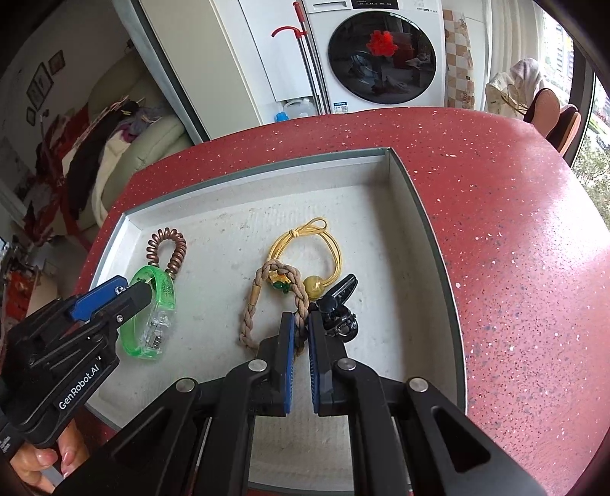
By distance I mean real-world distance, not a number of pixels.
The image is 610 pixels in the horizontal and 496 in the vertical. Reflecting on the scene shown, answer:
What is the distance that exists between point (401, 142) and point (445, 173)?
0.063 metres

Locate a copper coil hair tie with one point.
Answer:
(168, 248)

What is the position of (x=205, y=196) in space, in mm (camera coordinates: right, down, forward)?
(-87, -60, 202)

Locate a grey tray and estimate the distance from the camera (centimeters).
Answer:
(404, 179), 13.9 centimeters

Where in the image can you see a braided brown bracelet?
(252, 305)

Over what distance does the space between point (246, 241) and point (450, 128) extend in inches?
10.82

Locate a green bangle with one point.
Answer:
(160,290)

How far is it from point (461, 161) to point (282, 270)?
0.682 feet

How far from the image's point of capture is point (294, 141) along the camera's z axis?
256 millimetres

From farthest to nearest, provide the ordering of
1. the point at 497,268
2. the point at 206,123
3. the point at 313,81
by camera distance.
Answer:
the point at 206,123, the point at 313,81, the point at 497,268

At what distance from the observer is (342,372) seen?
69 millimetres

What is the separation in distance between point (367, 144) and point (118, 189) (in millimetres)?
920

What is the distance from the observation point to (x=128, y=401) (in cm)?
13.1

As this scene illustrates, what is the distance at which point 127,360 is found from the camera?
15.1cm

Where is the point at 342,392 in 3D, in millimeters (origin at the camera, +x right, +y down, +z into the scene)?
(14, 41, 64)

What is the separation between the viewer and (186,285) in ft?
0.573

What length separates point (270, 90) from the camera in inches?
37.18

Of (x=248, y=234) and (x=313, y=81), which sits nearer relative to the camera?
(x=248, y=234)

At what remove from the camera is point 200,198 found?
20.3 centimetres

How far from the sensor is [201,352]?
14.2cm

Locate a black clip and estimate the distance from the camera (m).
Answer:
(339, 309), 0.116 m

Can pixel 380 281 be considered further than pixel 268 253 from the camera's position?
No

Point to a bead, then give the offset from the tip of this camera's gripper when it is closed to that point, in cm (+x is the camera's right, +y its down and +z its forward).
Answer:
(313, 287), offset (0.8, -2.1, 0.7)
